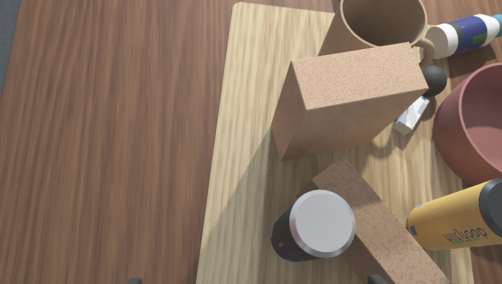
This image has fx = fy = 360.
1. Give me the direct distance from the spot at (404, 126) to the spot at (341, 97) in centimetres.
18.2
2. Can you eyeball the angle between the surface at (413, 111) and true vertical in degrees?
90
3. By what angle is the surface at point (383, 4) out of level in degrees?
90
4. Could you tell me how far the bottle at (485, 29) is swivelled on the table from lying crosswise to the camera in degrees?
19
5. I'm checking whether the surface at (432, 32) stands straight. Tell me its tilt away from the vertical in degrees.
0
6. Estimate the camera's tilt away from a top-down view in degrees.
20
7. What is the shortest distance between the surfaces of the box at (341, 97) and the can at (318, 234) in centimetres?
6.3
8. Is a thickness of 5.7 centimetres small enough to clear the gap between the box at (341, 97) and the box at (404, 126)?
No
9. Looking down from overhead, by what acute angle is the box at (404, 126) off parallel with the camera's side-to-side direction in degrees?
54
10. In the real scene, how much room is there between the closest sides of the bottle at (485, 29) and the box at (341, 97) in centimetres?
14.0
